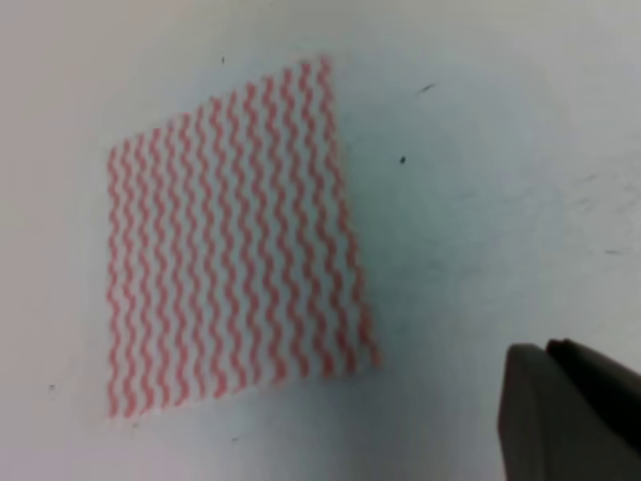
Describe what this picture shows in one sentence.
A flat square with red and white wavy stripes lies on a pale, marked surface, with a dark, blurry object at the bottom right corner.
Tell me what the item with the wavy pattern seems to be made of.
It seems to be made of fabric.
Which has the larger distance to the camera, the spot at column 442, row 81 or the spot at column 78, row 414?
The spot at column 78, row 414 is the farther one.
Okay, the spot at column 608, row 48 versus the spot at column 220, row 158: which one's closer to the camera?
The closer one is the spot at column 608, row 48.
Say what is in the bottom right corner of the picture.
It is a dark, out-of-focus object that is probably part of the gripper.
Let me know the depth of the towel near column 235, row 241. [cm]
It's 38.1 cm away.
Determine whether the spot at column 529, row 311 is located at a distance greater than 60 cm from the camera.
No
